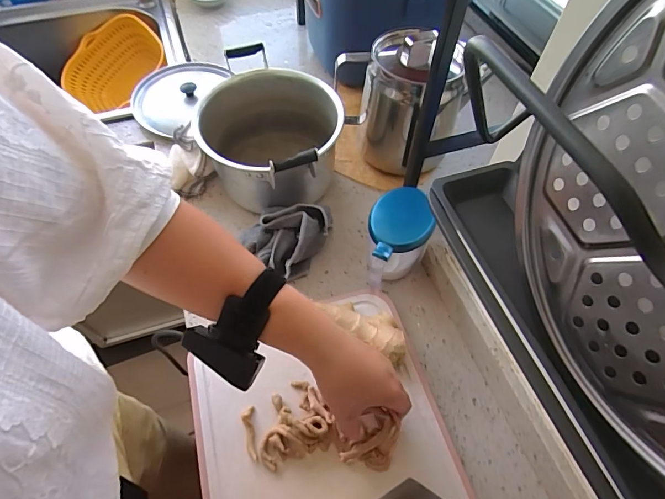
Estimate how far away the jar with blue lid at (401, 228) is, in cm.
50.5
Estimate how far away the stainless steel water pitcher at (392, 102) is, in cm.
57.9
